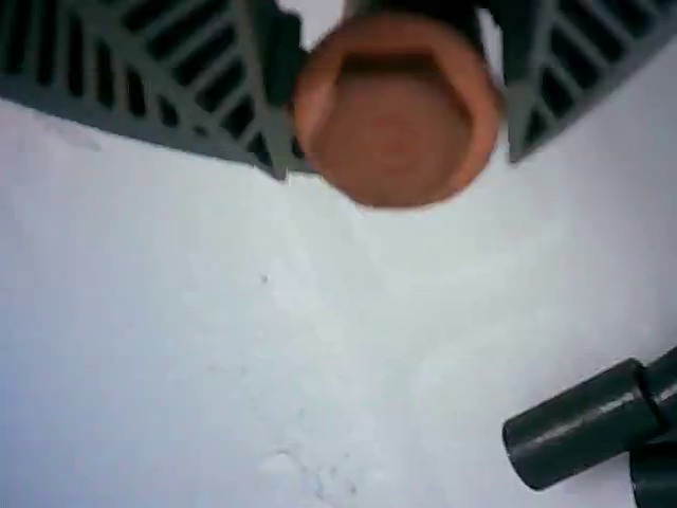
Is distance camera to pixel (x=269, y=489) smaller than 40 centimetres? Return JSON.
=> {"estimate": true}
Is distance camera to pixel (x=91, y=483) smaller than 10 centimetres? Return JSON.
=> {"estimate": false}
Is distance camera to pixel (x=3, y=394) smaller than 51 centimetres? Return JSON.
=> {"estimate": true}
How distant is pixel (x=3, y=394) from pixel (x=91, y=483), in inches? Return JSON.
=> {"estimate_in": 2.3}
